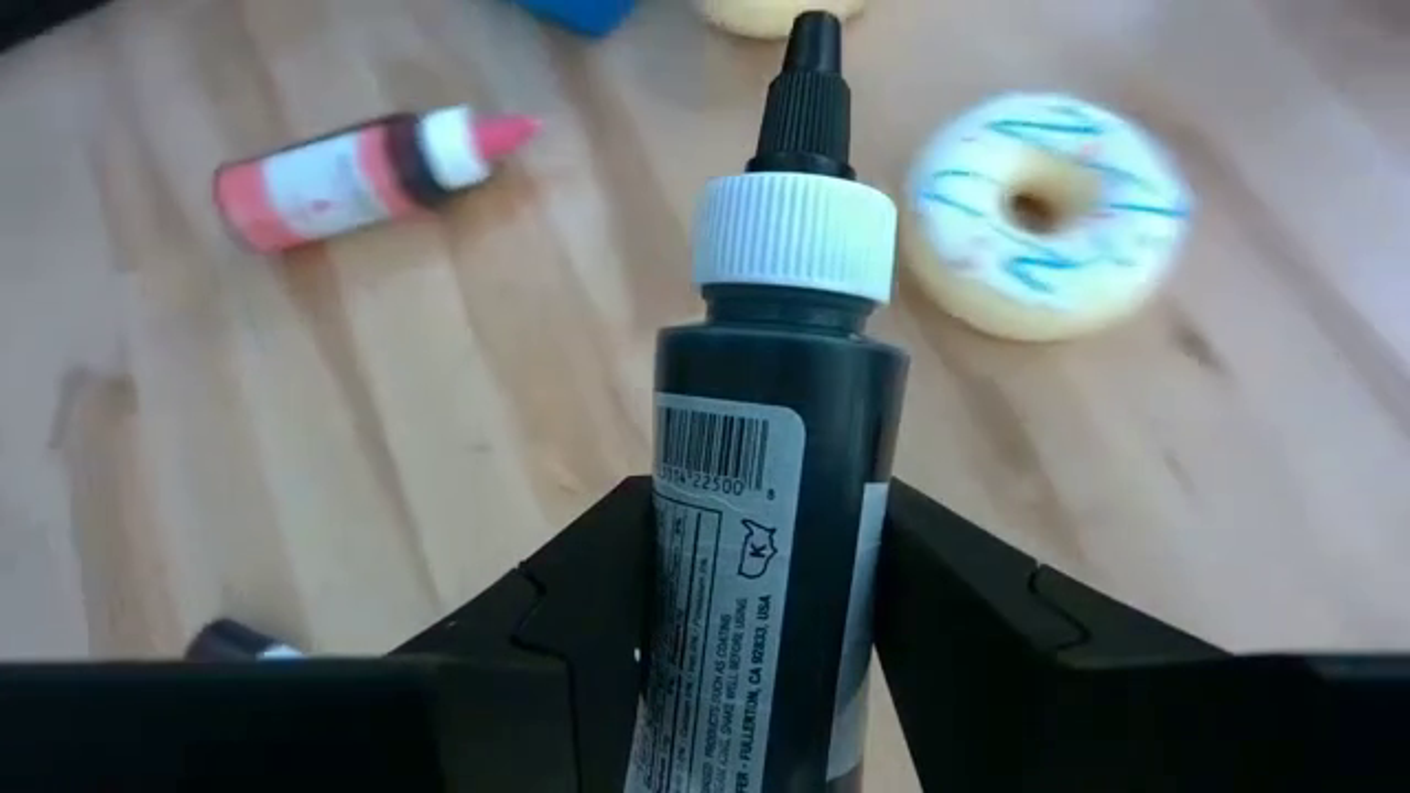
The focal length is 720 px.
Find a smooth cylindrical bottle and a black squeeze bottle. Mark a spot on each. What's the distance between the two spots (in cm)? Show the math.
Smooth cylindrical bottle: at (384, 168), depth ≈ 25.6 cm
Black squeeze bottle: at (781, 386), depth ≈ 8.2 cm
Offset across the image ≈ 14.6 cm
Depth offset = 25.6 - 8.2 = 17.4 cm
Total distance = sqrt(offset across the image^2 + depth offset^2) = sqrt(14.6^2 + 17.4^2) = 22.7 cm
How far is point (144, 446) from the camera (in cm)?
27.2
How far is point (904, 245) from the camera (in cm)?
23.5
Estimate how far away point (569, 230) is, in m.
0.27
